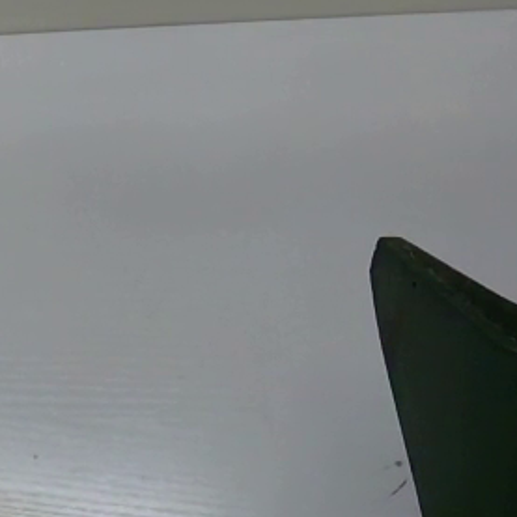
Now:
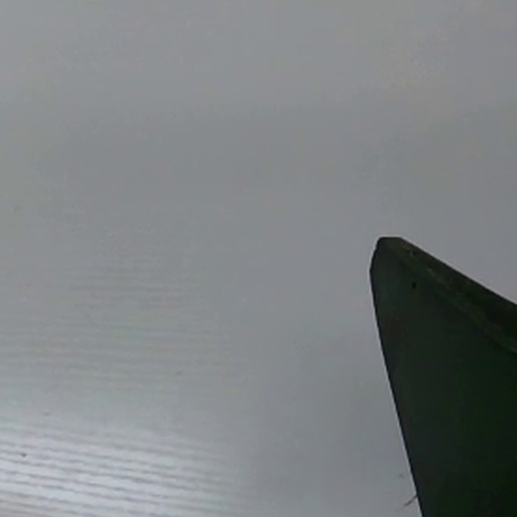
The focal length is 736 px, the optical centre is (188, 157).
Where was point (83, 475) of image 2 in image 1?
[89, 473]
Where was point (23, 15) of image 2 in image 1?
[32, 54]
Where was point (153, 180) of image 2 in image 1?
[153, 200]
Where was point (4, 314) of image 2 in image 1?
[15, 326]
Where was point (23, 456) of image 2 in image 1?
[33, 458]
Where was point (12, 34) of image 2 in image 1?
[21, 71]
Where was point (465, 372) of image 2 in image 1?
on the gripper
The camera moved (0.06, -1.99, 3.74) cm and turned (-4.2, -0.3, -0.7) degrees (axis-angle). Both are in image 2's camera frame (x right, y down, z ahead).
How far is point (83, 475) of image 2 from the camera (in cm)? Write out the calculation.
Match in image 1: (89, 473)
Lens distortion: small
With the camera's turn undone = (89, 473) rotated by (4.2, 0.3, 0.7) degrees = (92, 410)
Parallax in y = 410 - 475 = -65 px
Pixels from centre = 410 - 157 = 253 px
Depth = (focal length × move down - pixels from centre × move ahead) / parallax = (736 × (-1.99) - 253 × 3.74) / (-65) = (-1464.64 - 946.22) / (-65) = -2410.86 / (-65) = 37.1 cm
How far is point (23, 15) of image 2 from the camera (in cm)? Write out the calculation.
Match in image 1: (32, 54)
Lens distortion: small
With the camera's turn undone = (32, 54) rotated by (4.2, 0.3, 0.7) degrees = (36, -3)
Parallax in y = -3 - 15 = -18 px
Pixels from centre = -3 - 157 = -160 px
Depth = (focal length × move down - pixels from centre × move ahead) / parallax = (736 × (-1.99) - (-160) × 3.74) / (-18) = (-1464.64 - (-598.4)) / (-18) = -866.24 / (-18) = 48.1 cm
